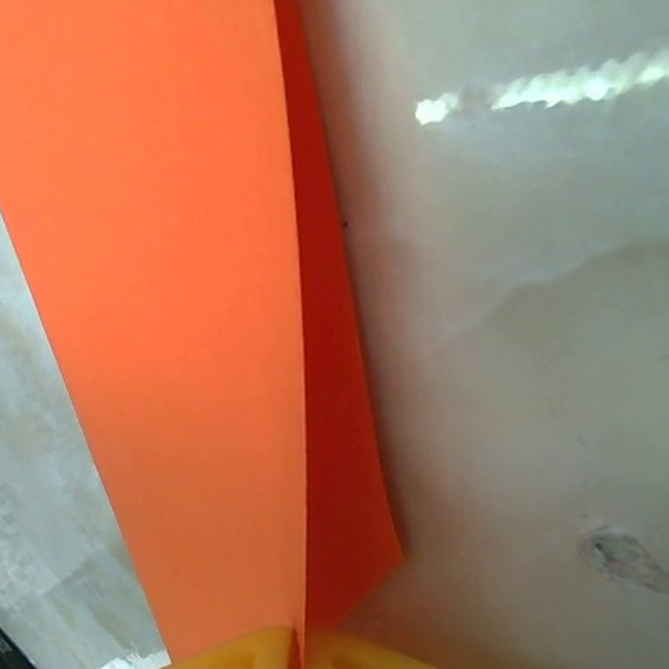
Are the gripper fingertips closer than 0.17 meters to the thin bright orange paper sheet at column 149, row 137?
Yes.
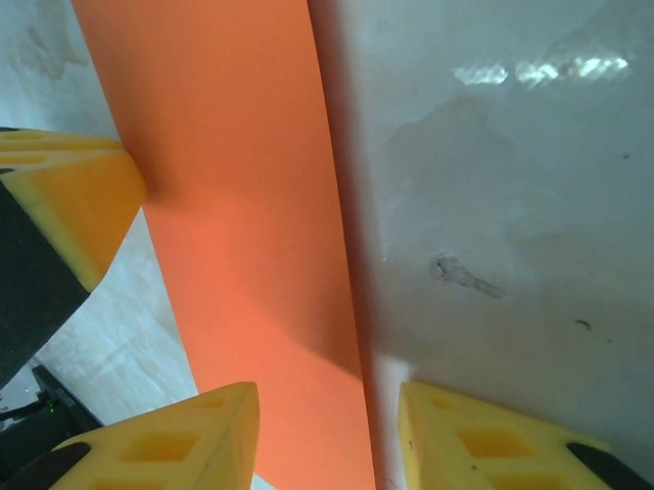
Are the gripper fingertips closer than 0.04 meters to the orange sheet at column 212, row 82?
No.
